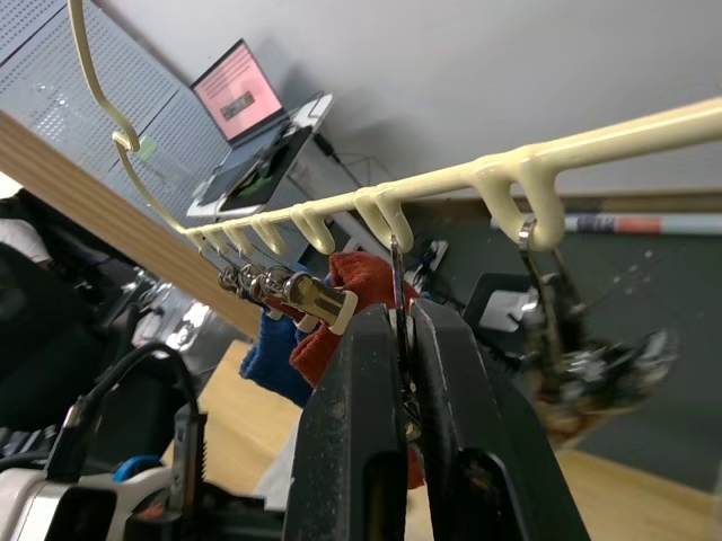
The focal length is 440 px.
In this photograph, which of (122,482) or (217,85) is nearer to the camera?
(122,482)

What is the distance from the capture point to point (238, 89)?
131.1cm

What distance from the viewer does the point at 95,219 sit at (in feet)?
1.501

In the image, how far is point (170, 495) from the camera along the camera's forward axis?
0.659 ft

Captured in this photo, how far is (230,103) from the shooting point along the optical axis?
136.2 centimetres

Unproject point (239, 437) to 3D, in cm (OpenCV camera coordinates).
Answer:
(-14.4, 20.2, 52.2)

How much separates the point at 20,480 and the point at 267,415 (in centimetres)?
36.4

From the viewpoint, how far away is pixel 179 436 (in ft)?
0.682

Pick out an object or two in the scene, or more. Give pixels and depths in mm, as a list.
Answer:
- laptop [241, 94]: 1312 mm

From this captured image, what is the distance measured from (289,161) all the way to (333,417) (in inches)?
41.72

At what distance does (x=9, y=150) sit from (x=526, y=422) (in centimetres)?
50.2

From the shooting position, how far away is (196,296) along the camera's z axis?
53.3 centimetres

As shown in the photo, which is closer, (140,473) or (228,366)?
(140,473)

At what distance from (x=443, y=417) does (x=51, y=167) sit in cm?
49.3

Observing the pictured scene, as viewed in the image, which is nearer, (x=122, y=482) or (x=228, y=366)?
(x=122, y=482)

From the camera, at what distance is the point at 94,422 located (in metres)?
0.186

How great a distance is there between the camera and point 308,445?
0.064 meters

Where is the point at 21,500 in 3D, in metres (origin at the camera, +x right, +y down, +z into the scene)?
(-0.123, 0.085, 0.159)
